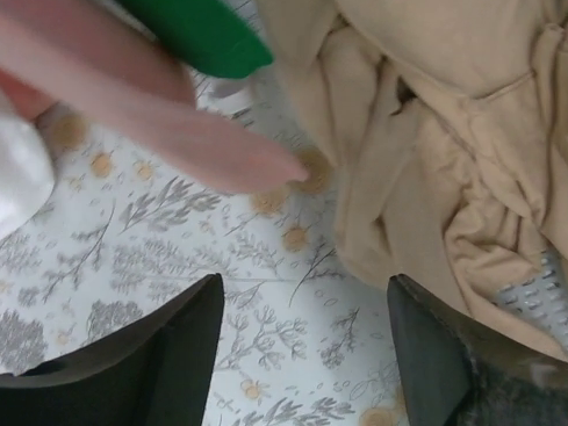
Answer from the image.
- What's the depth of point <356, 178> in this frame?
A. 17 cm
B. 24 cm
- B
- Which sits in front relative to the camera, point <224, 406> or point <505, 247>?
A. point <224, 406>
B. point <505, 247>
- B
- How much distance lies between point <273, 363> and point <317, 2>, point to point?
A. 27 cm
B. 57 cm
- A
